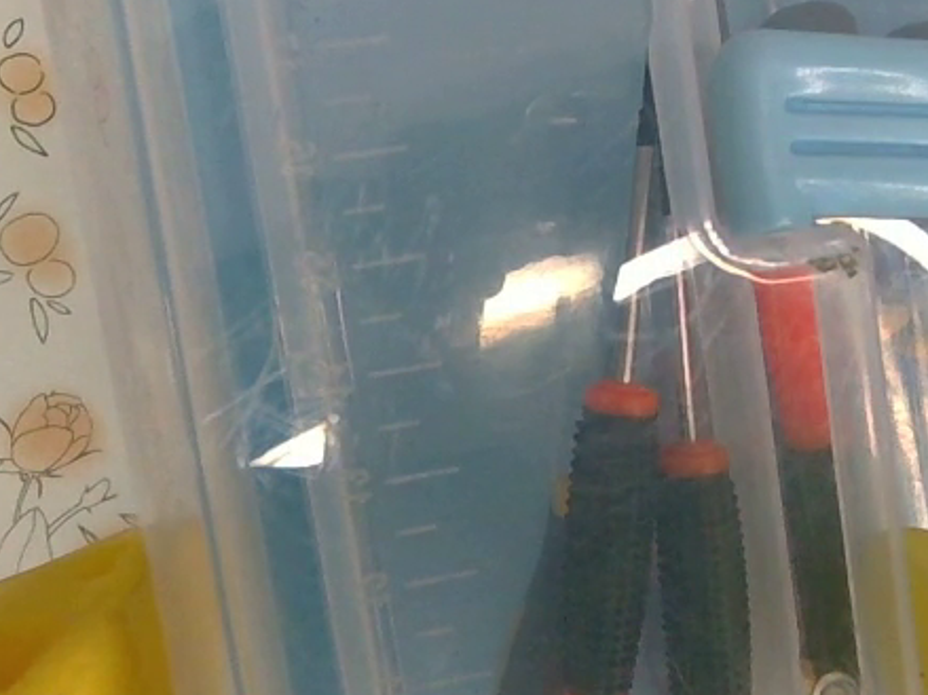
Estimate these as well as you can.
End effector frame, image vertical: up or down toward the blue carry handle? up
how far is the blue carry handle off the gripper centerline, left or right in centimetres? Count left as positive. -2.9
